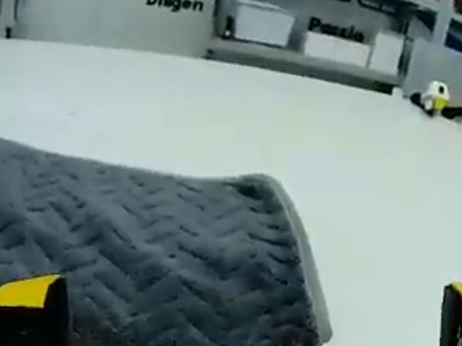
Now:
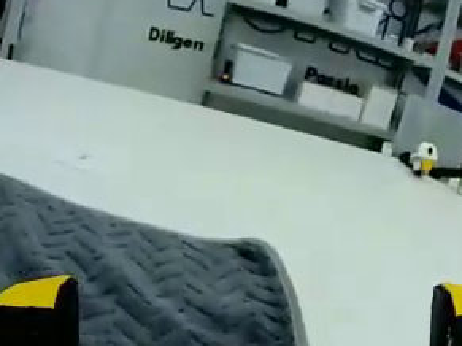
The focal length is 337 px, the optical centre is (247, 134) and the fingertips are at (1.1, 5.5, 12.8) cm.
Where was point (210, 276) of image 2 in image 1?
[206, 217]
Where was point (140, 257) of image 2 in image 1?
[128, 202]
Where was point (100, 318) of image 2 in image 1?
[80, 270]
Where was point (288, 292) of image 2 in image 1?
[295, 229]
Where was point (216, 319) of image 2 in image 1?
[212, 263]
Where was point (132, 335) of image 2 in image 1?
[114, 287]
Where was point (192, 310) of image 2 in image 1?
[185, 254]
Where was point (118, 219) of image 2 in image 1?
[106, 166]
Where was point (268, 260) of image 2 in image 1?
[272, 196]
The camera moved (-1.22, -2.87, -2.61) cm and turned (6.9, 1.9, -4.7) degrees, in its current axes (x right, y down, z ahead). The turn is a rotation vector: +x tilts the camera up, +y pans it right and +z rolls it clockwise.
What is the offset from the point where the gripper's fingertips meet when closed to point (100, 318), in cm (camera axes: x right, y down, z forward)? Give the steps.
Same point in image 1: (80, 270)
Lens distortion: large, but it has little effect on this depth
Corrected for the turn = (80, 270) rotated by (-6.9, -1.9, 4.7) degrees = (43, 307)
Disparity in x = 43 - 100 = -57 px
Pixels from centre = 43 - 247 = -204 px
Depth = (focal length * move right - pixels from centre * move ahead) / disparity = (337 * (-1.22) - (-204) * (-2.61)) / (-57) = (-411.14 - 532.44) / (-57) = -943.58 / (-57) = 16.6 cm
Right of the camera ~ -8.9 cm
Down from the camera ~ 11.1 cm
From the fingertips = (right, down, depth) - fingertips = (-8.9, 11.1, 16.6) - (1.1, 5.5, 12.8) = (-10.0, 5.6, 3.8) cm
If I closed now, would that point be between the fingertips? no
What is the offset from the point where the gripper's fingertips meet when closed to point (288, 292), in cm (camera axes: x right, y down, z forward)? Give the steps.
Same point in image 1: (295, 229)
Lens distortion: too large to triangulate
Depth by eye ~ 22.2 cm
Right of the camera ~ 2.9 cm
Down from the camera ~ 11.4 cm
From the fingertips = (right, down, depth) - fingertips = (2.9, 11.4, 22.2) - (1.1, 5.5, 12.8) = (1.8, 5.9, 9.4) cm
If I closed now, would that point be between the fingertips? no
